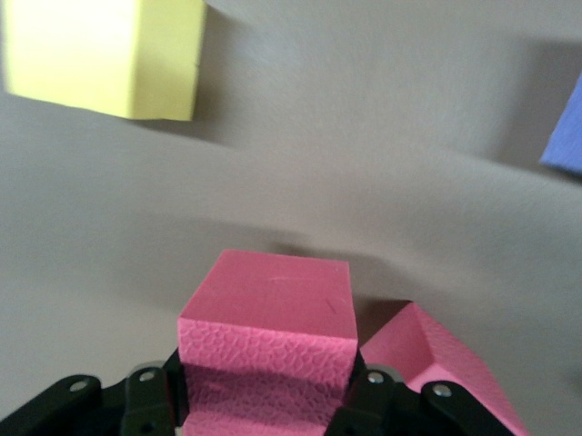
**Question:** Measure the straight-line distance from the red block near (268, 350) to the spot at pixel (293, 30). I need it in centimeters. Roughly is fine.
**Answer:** Around 16 cm, point to point.

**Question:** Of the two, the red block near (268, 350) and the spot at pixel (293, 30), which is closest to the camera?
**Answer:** Closer: the red block near (268, 350)

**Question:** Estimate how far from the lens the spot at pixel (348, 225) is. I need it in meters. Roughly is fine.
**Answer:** I'd say 0.20 m.

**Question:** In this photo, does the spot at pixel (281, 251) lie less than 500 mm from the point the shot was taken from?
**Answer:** Yes

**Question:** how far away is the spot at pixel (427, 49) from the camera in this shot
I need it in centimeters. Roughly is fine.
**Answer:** 18 cm from the camera.

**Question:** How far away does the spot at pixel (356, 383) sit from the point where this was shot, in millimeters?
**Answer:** The spot at pixel (356, 383) sits about 111 mm away.

